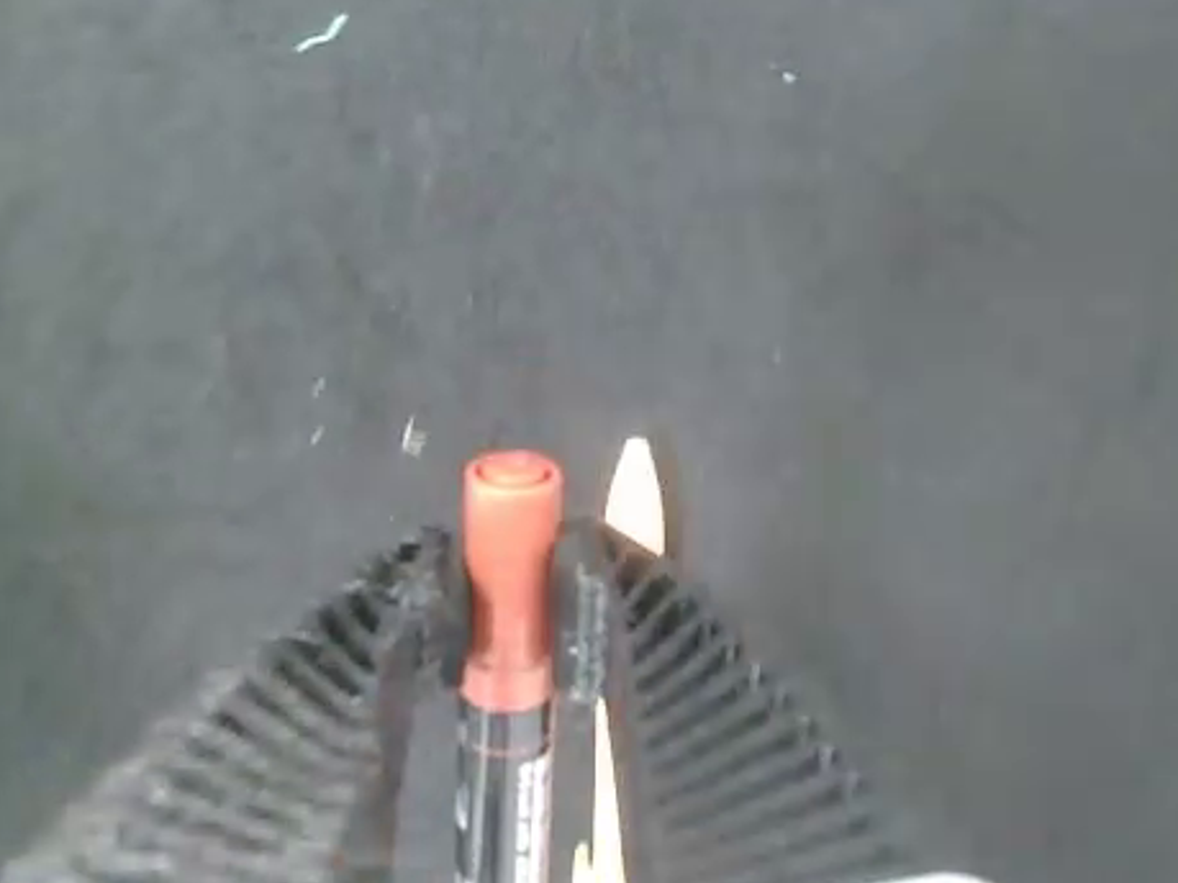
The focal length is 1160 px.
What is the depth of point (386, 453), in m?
0.216
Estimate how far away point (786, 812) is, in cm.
8.9
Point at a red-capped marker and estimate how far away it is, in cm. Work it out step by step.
Location: (509, 519)
Edge pixels: (459, 742), (549, 744)
Apparent size = sqrt((549 - 459)**2 + (744 - 742)**2) = 90 px
True size ~ 1.0 cm
Depth = focal length * true size / apparent size = 1160 * 1.0 / 90 = 12.9 cm
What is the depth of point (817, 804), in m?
0.090
